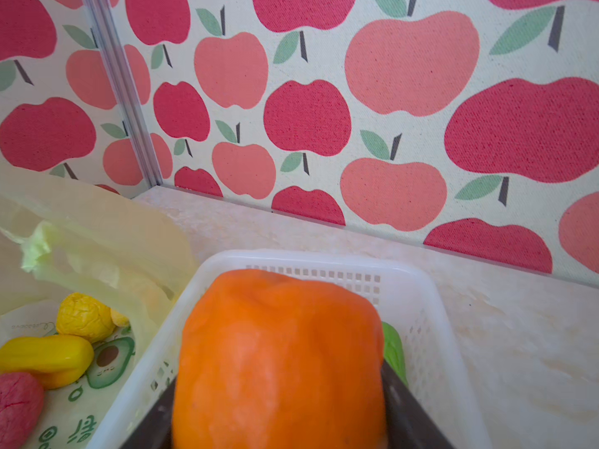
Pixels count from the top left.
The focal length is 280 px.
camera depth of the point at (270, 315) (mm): 71
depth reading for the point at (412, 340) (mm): 323
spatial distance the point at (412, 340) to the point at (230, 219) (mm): 426
